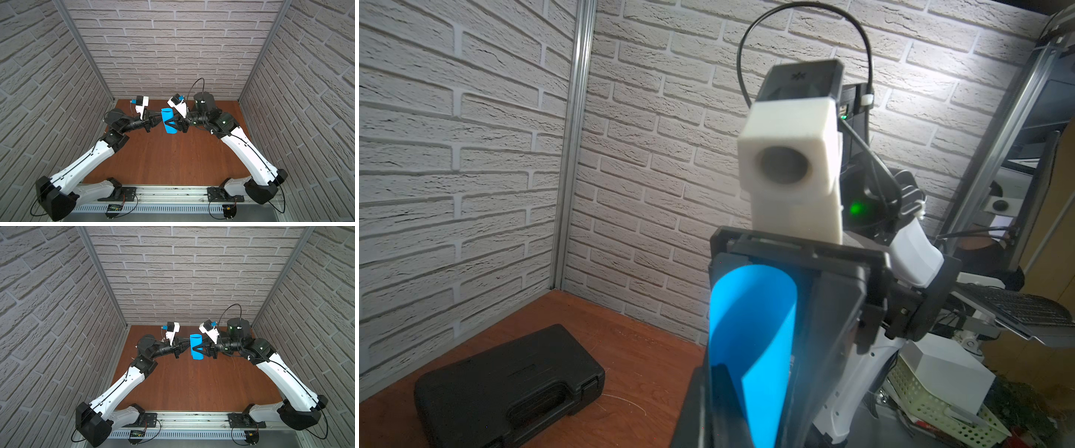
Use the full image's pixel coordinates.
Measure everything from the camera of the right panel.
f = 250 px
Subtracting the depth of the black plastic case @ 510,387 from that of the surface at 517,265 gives 26.0 cm.
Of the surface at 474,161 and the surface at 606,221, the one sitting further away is the surface at 606,221.
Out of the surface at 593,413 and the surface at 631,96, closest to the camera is the surface at 593,413.
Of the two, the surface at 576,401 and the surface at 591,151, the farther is the surface at 591,151.
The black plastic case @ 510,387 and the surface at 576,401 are 10.9 cm apart.
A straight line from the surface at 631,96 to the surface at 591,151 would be 19.5 cm long.
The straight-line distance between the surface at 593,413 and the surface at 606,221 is 47.7 cm.
